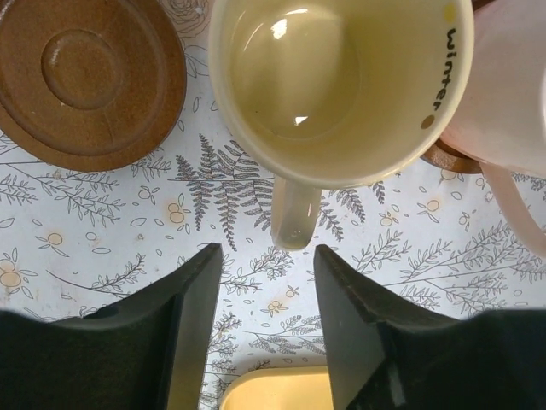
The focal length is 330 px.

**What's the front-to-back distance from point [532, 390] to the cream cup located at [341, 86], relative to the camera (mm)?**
158mm.

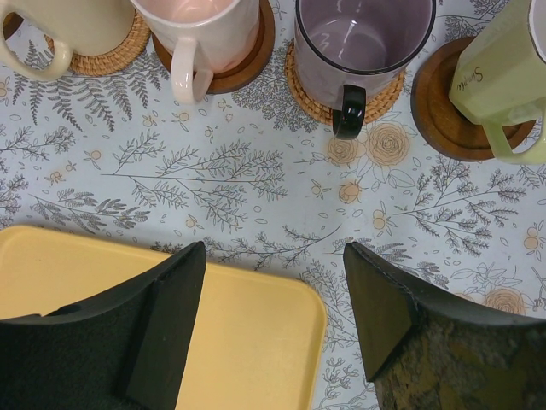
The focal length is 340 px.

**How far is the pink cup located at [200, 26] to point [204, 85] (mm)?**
58mm.

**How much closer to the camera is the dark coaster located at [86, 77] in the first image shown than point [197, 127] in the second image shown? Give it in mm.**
123mm.

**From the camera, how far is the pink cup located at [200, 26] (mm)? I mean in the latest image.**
207mm.

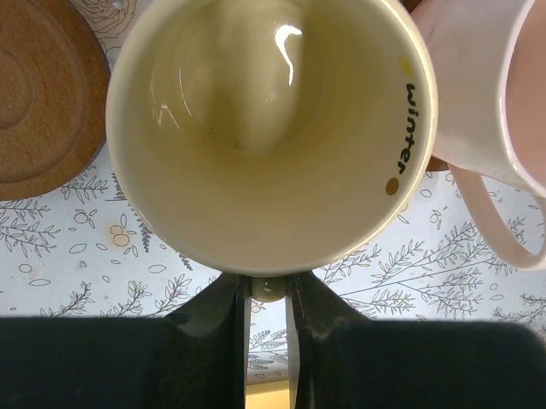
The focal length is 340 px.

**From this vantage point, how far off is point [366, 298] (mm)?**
233mm.

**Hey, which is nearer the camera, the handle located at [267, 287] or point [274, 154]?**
The handle located at [267, 287].

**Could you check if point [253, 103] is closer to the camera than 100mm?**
No.

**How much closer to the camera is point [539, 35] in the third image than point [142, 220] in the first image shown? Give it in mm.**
48mm.

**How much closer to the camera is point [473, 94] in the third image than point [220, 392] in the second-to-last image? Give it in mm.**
189mm.

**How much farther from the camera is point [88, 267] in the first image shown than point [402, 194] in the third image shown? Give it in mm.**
122mm.

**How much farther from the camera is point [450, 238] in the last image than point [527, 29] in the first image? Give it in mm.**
109mm.

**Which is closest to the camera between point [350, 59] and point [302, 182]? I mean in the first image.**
Point [302, 182].

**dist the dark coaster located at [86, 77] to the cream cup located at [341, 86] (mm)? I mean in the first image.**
142mm.

